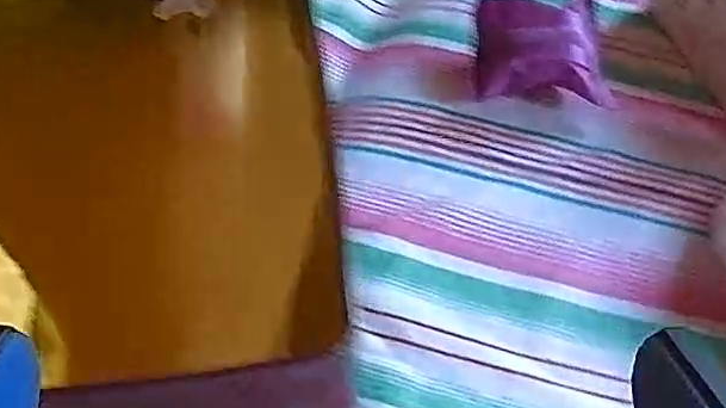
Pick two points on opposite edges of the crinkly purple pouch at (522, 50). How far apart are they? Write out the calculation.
Real size ≈ 5.3 cm
Endpoints: (475, 50), (599, 50)
Apparent size = 599 - 475 = 124 px
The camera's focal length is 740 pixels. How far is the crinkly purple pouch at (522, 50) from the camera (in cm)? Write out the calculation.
Depth = focal length * real size / apparent size = 740 * 5.3 / 124 = 31.6 cm
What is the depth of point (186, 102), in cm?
33.0
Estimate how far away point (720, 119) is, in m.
0.302
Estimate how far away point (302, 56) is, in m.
0.343
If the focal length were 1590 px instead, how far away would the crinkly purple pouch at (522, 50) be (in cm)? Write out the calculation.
Depth = focal length * real size / apparent size = 1590 * 5.3 / 124 = 68.0 cm
